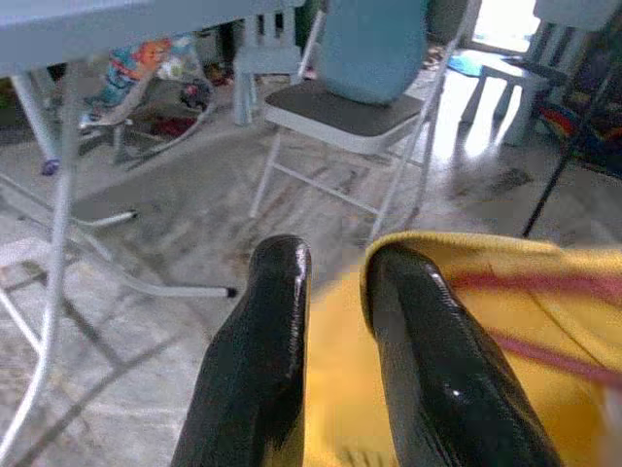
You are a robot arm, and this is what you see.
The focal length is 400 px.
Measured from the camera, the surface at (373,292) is 9 cm away.
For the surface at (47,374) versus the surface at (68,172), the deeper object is the surface at (47,374).
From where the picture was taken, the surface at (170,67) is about 141 cm away.
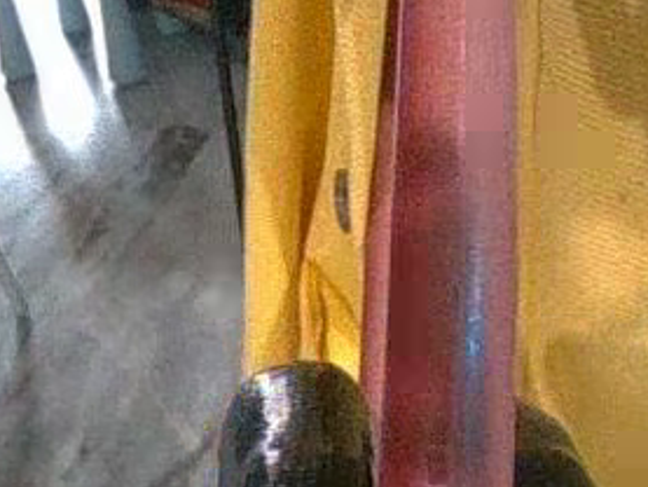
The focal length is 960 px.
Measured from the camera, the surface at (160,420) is 113 cm away.
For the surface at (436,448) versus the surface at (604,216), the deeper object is the surface at (604,216).
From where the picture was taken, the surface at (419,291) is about 7 cm away.
